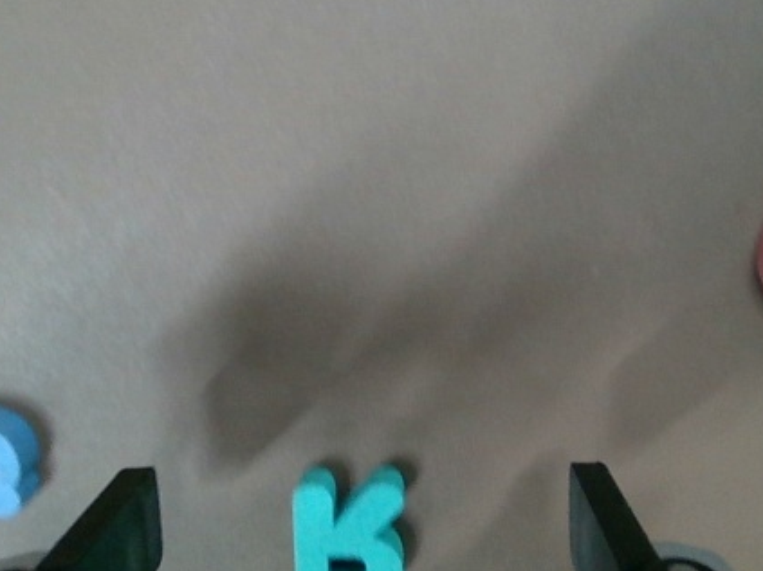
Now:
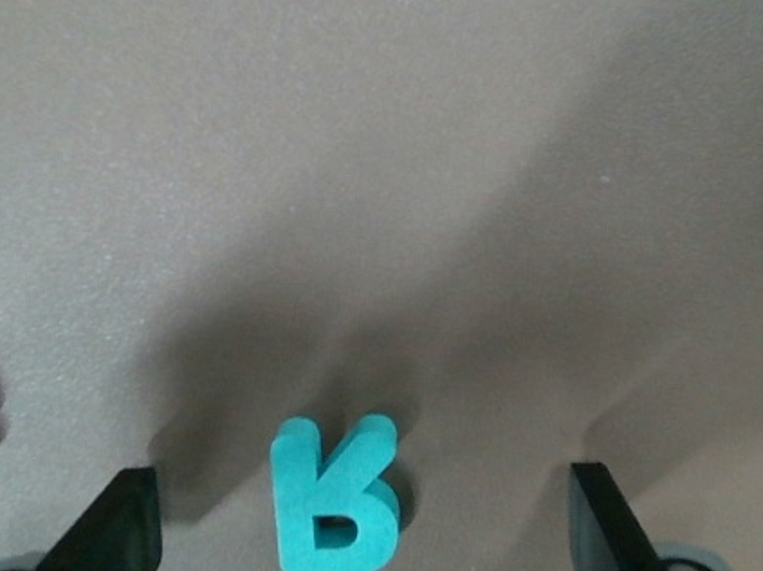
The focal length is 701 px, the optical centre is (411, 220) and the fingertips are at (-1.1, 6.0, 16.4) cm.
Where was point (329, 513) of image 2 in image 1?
[342, 555]
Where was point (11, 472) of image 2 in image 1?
[59, 509]
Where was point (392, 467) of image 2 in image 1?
[398, 515]
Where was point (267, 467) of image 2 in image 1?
[289, 513]
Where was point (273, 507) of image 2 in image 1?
[292, 546]
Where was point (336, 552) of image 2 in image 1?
out of view
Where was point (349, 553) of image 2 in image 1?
out of view
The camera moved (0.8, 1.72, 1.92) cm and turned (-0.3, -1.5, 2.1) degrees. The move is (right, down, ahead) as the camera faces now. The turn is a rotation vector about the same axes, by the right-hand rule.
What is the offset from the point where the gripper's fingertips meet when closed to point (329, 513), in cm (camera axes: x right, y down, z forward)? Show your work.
In image 1: (342, 555)
Lens distortion: small
Corrected for the turn = (342, 555) rotated by (0.3, 1.5, -2.1) degrees = (373, 552)
Parallax in x = 373 - 329 = 44 px
Pixels from centre = 373 - 411 = -38 px
Depth = (focal length × move right - pixels from centre × move ahead) / parallax = (701 × 0.8 - (-38) × 1.92) / 44 = (560.8 - (-72.96)) / 44 = 633.76 / 44 = 14.4 cm
Right of the camera = (x - centre x) × depth / focal length = (329 - 411) × 14.4 / 701 = -1.7 cm
Down from the camera = (y - centre y) × depth / focal length = (513 - 220) × 14.4 / 701 = 6.0 cm
From the fingertips = (right, down, depth) - fingertips = (-1.7, 6.0, 14.4) - (-1.1, 6.0, 16.4) = (-0.6, 0.0, -2.0) cm
Between the fingers? yes
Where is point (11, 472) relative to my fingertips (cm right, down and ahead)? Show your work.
In image 1: (59, 509)
Lens distortion: small
Corrected for the turn = (59, 509) rotated by (0.3, 1.5, -2.1) degrees = (93, 513)
Parallax in x = 93 - 11 = 82 px
Pixels from centre = 93 - 411 = -318 px
Depth = (focal length × move right - pixels from centre × move ahead) / parallax = (701 × 0.8 - (-318) × 1.92) / 82 = (560.8 - (-610.56)) / 82 = 1171.36 / 82 = 14.3 cm
Right of the camera ≈ -8.3 cm
Down from the camera ≈ 5.2 cm
From the fingertips = (right, down, depth) - fingertips = (-8.3, 5.2, 14.3) - (-1.1, 6.0, 16.4) = (-7.2, -0.8, -2.1) cm
Between the fingers? no
